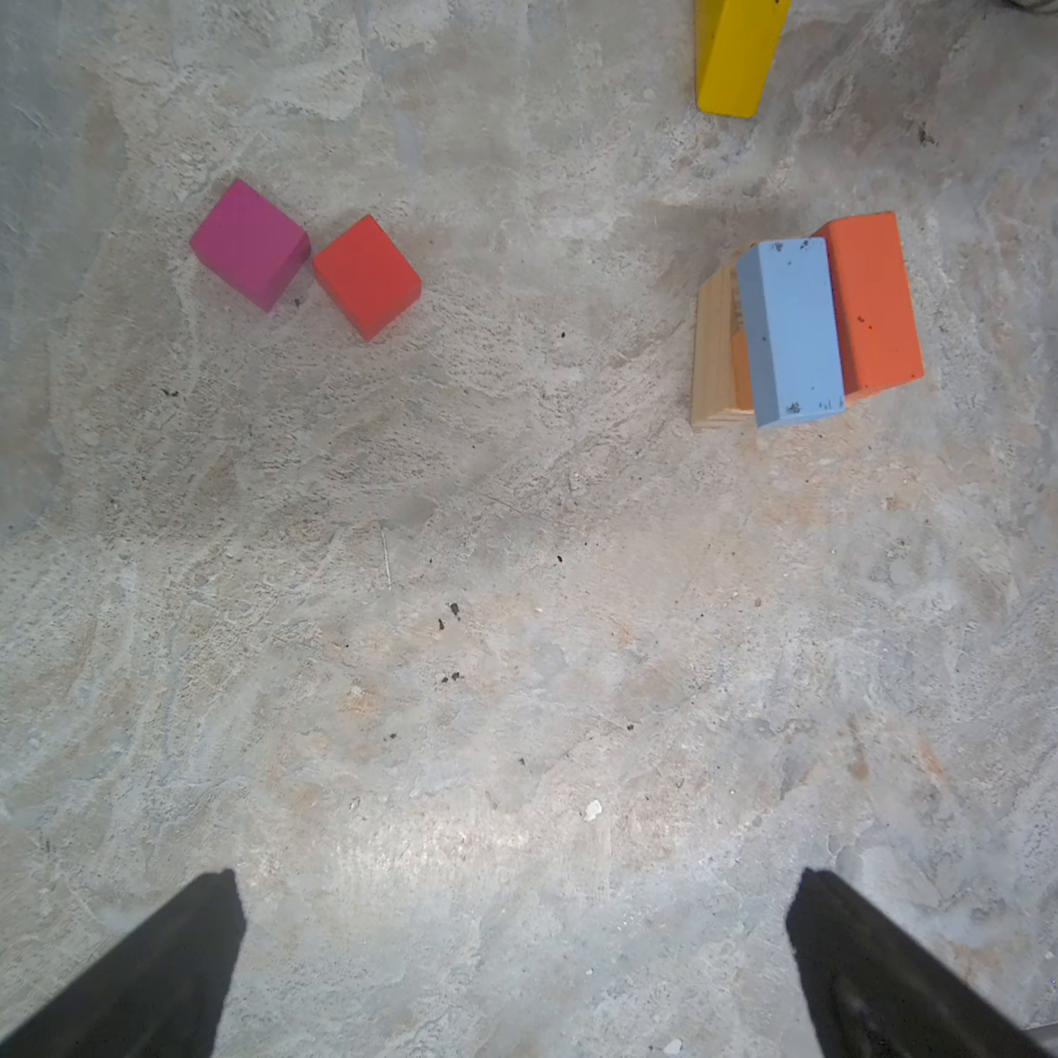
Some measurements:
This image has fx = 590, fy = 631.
To drag the yellow block seen at (736, 60) across to the magenta block seen at (249, 240), does it go up or down in the image?
Down.
Left or right: which way does the magenta block seen at (249, 240) travel to reach the blue block seen at (789, 328) in this shot?
Right.
Keeping the blue block seen at (789, 328) where it is, which way must the printed block seen at (366, 273) be moved to reach it, right or left?
Right.
Please say whether the printed block seen at (366, 273) appears left or right of the orange block seen at (866, 251) in the photo.
Left.
Assuming the yellow block seen at (736, 60) stays put, should the orange block seen at (866, 251) be carried down or up in the picture to reach it?
Up.
